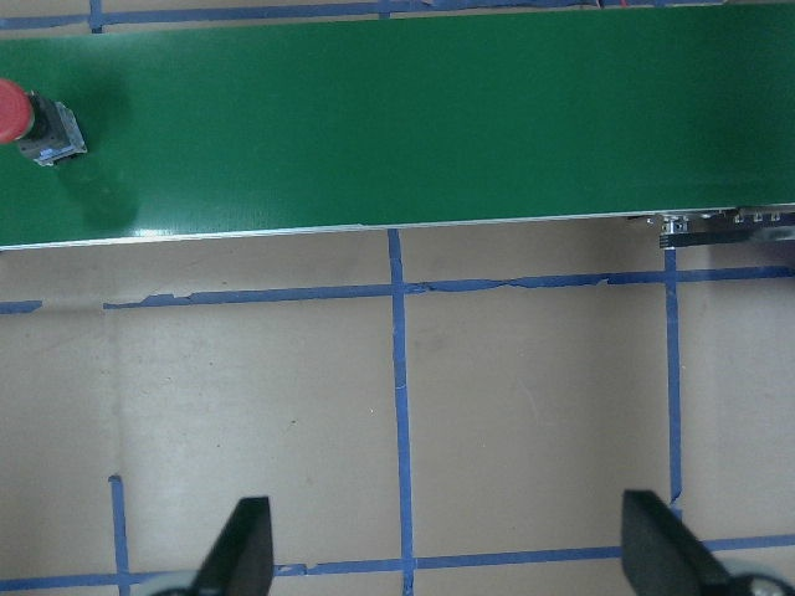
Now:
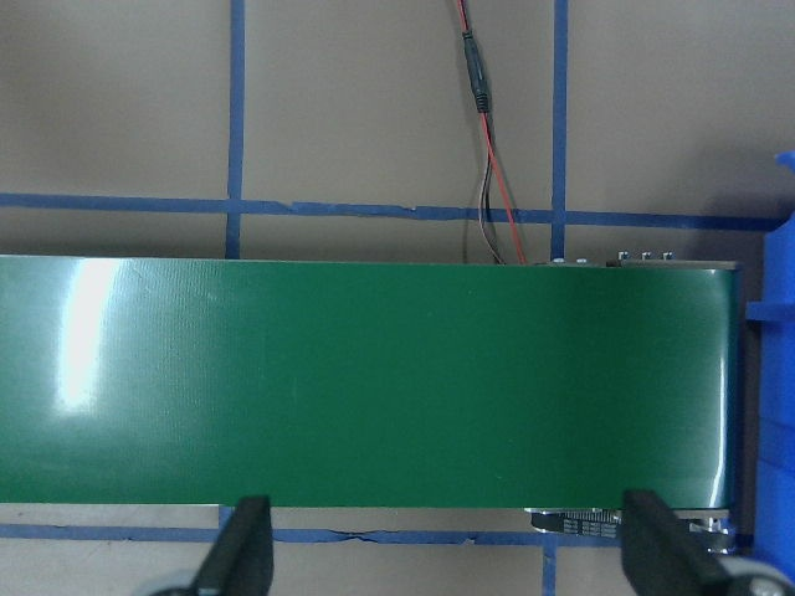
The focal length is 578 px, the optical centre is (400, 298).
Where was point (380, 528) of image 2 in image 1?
[527, 275]
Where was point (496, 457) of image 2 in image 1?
[639, 167]
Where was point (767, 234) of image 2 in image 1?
out of view
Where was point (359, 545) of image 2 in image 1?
[511, 290]
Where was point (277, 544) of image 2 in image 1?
[443, 295]
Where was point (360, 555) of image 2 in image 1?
[511, 299]
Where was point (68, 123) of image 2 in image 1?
out of view
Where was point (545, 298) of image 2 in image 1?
[670, 33]
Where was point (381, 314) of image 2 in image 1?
[537, 55]
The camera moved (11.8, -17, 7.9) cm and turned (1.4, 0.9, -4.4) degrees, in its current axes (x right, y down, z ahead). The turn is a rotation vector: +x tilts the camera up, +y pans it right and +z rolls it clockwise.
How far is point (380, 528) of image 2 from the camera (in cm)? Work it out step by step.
Same point in image 1: (527, 275)
Lens distortion: small
Without the rotation = (527, 275) rotated by (-1.4, -0.9, 4.4) degrees = (518, 299)
Disparity in y = 299 - 528 = -229 px
Pixels from centre = 299 - 298 = 1 px
Depth = (focal length * move down - pixels from centre * move ahead) / disparity = (578 * (-17) - 1 * 7.9) / (-229) = (-9826 - 7.9) / (-229) = -9833.9 / (-229) = 42.9 cm
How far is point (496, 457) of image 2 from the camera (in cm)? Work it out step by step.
Same point in image 1: (639, 167)
Lens distortion: small
Without the rotation = (639, 167) rotated by (-1.4, -0.9, 4.4) degrees = (636, 201)
Disparity in y = 201 - 457 = -256 px
Pixels from centre = 201 - 298 = -97 px
Depth = (focal length * move down - pixels from centre * move ahead) / disparity = (578 * (-17) - (-97) * 7.9) / (-256) = (-9826 - (-766.3)) / (-256) = -9059.7 / (-256) = 35.4 cm
